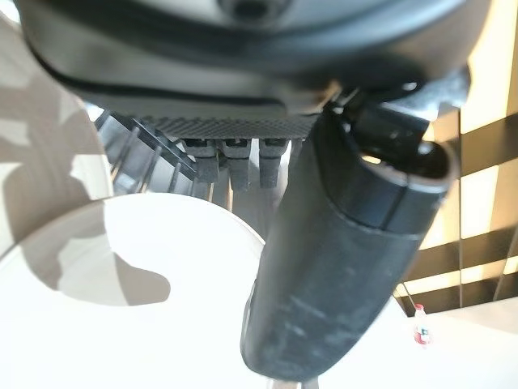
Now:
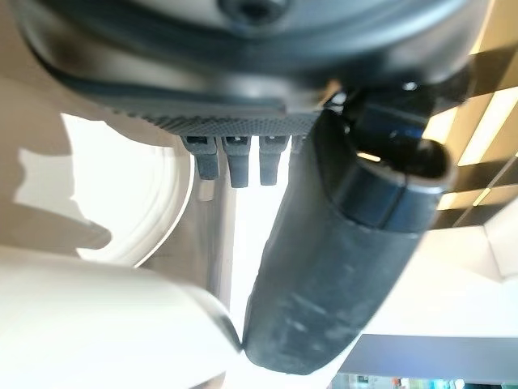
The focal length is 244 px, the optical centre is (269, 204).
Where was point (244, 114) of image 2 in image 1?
on the gripper
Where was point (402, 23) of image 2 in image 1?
on the gripper
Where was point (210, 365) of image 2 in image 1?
out of view
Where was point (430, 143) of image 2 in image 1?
on the gripper
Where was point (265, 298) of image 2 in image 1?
on the gripper
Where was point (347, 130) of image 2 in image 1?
on the gripper
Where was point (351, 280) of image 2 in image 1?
on the gripper
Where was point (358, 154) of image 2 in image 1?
on the gripper
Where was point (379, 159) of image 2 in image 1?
on the gripper
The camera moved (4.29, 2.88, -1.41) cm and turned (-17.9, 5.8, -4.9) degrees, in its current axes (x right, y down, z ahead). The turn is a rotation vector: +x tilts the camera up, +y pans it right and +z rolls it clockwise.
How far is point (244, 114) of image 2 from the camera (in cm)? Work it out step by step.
Same point in image 1: it moves with the camera, so can't triangulate
Depth ≈ 6.1 cm
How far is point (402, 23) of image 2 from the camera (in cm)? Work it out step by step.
Same point in image 1: it moves with the camera, so can't triangulate
Depth ≈ 4.1 cm
